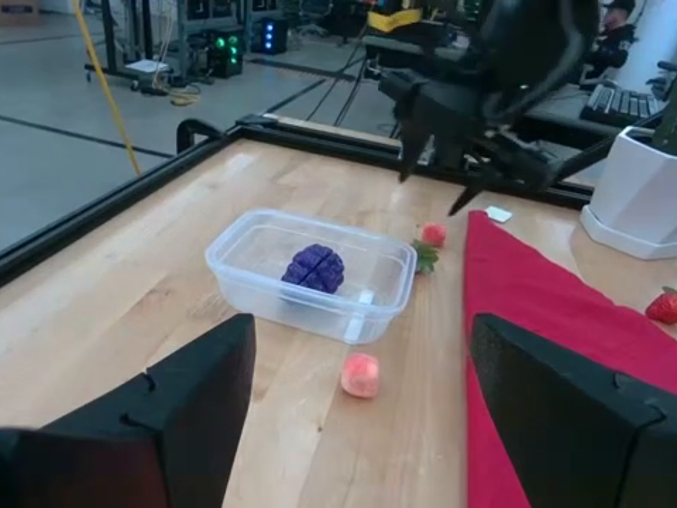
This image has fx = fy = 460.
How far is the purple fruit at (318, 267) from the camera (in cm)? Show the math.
Real size ≈ 4.7 cm
Edges: (293, 260), (343, 274)
Apparent size = √((343 - 293)² + (274 - 260)²) = 52 px
Distance = focal length × real size / apparent size = 460 × 4.7 / 52 = 41.6 cm
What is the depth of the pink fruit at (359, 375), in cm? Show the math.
Real size ≈ 3.1 cm
Edges: (359, 353), (359, 397)
Apparent size = 397 - 353 = 44 px
Distance = focal length × real size / apparent size = 460 × 3.1 / 44 = 32.4 cm
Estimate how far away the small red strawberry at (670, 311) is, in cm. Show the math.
Real size ≈ 3.7 cm
Edges: (670, 324), (672, 288)
Apparent size = √((672 - 670)² + (324 - 288)²) = 36 px
Distance = focal length × real size / apparent size = 460 × 3.7 / 36 = 47.3 cm
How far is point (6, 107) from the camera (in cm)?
336.5
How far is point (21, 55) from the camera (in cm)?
449.8
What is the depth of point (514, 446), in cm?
8.7
